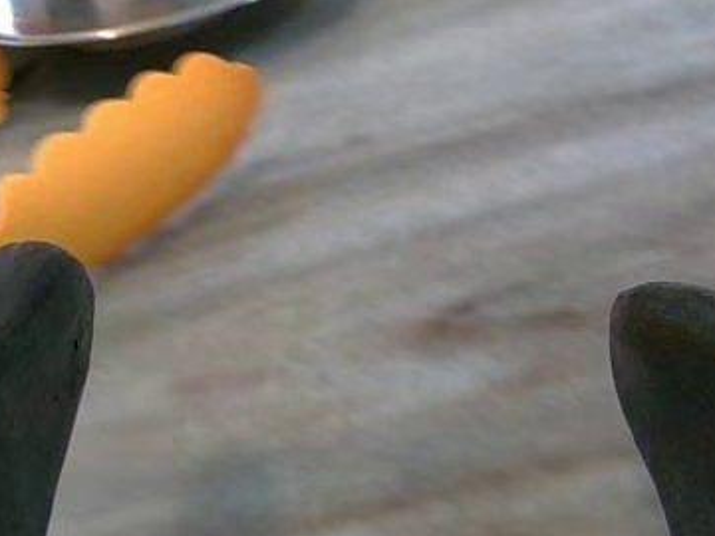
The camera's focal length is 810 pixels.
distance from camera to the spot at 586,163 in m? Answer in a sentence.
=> From the viewpoint of this photo, the spot at 586,163 is 0.196 m away.
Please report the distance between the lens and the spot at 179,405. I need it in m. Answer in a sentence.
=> The distance between the lens and the spot at 179,405 is 0.154 m.
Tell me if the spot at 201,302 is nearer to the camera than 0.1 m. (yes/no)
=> No.
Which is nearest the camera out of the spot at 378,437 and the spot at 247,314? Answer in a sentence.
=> The nearer to the camera, of the spot at 378,437 and the spot at 247,314, is the spot at 378,437.
